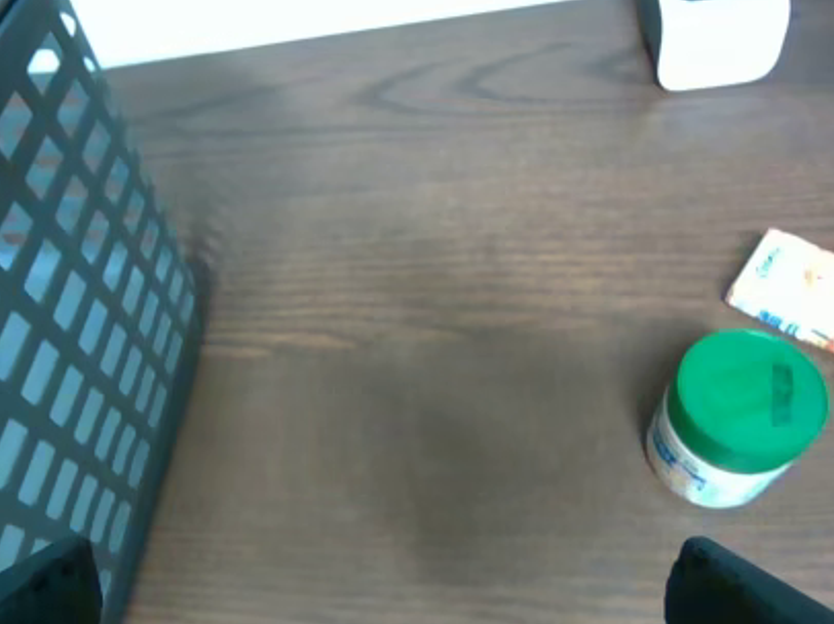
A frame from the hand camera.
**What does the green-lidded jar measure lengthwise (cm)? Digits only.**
9.5

